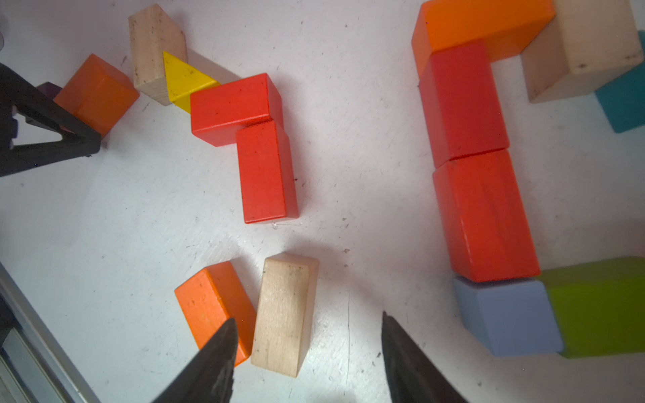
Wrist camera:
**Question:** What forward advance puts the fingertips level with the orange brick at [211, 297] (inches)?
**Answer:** 1.7 inches.

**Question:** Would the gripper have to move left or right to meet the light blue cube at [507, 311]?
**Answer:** Right.

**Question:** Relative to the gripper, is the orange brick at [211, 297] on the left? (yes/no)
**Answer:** Yes.

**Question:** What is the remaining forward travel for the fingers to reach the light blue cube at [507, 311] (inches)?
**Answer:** 0.5 inches.

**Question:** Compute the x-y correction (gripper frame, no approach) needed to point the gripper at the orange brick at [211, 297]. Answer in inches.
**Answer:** Left by 2.6 inches, down by 1.2 inches.

